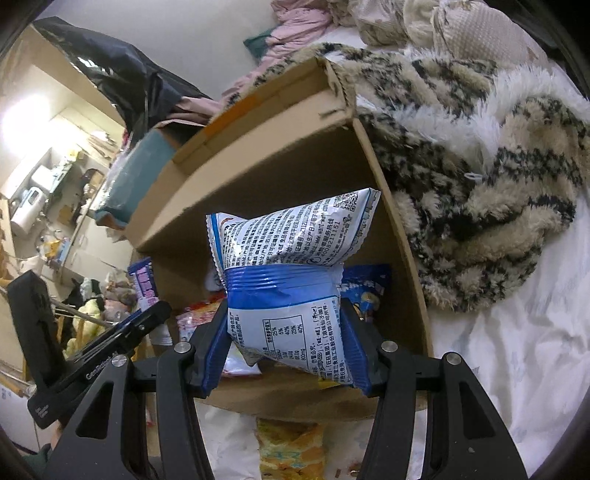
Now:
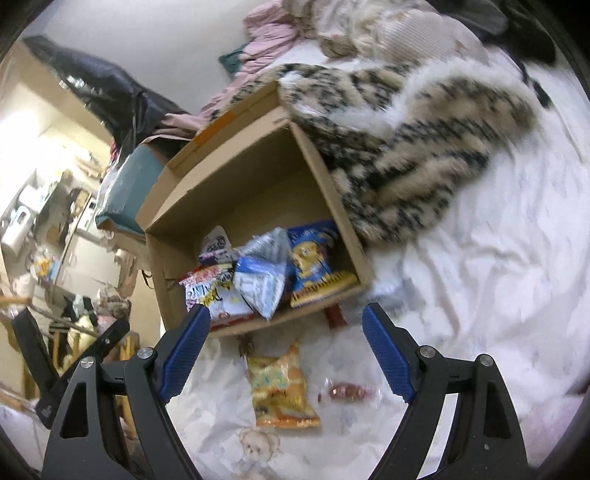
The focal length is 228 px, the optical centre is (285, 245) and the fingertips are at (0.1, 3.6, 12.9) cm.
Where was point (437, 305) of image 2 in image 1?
[493, 393]
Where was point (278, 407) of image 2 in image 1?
[289, 478]
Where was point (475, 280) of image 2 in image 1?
[540, 369]
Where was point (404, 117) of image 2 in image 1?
[500, 137]
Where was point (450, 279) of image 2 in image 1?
[516, 365]
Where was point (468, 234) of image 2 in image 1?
[543, 309]
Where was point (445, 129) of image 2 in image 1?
[540, 163]
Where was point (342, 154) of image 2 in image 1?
[409, 173]
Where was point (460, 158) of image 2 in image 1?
[556, 208]
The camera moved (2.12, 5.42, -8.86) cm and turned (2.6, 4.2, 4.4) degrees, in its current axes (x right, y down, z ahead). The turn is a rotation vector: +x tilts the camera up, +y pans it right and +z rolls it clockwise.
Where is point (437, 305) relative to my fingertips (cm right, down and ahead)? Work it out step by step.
In image 1: (493, 393)
Lens distortion: too large to triangulate
Estimated depth ~ 19.2 cm
Right of the camera ~ 15.7 cm
Down from the camera ~ 6.2 cm
From the fingertips = (right, down, depth) - fingertips = (15.7, 6.2, 19.2) - (0.1, 3.6, 12.9) = (15.6, 2.6, 6.3) cm
Would the fingertips close on that exact spot? no
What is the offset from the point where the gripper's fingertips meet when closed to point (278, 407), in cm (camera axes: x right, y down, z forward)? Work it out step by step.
In image 1: (289, 478)
Lens distortion: too large to triangulate
Estimated depth ~ 21.5 cm
Right of the camera ~ -0.9 cm
Down from the camera ~ 18.7 cm
From the fingertips = (right, down, depth) - fingertips = (-0.9, 18.7, 21.5) - (0.1, 3.6, 12.9) = (-1.0, 15.1, 8.6) cm
Would the fingertips close on that exact spot? no
